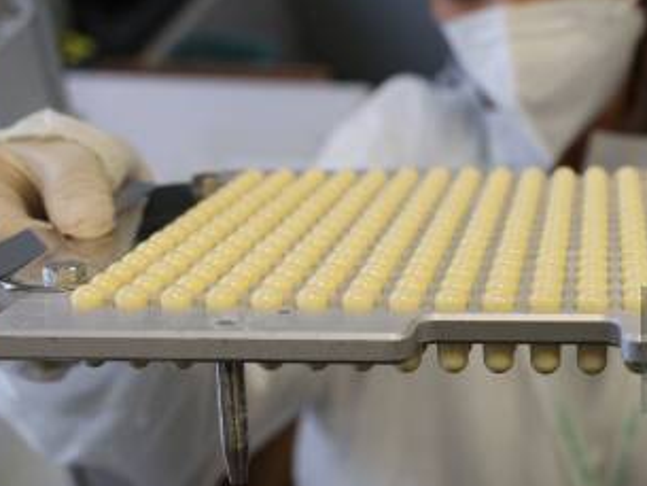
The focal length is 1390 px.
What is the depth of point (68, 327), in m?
0.602
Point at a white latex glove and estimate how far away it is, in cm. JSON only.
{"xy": [13, 202], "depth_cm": 72.6}
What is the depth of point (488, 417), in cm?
98.2
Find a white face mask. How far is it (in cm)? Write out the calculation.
Position in the image: (552, 60)
Edge pixels: (478, 85), (643, 24)
Size in pixels = √((643 - 478)² + (85 - 24)²) = 176 px
Real size ≈ 12.2 cm
Distance = focal length · real size / size in pixels = 1390 · 12.2 / 176 = 96.4 cm
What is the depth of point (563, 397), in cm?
96.8
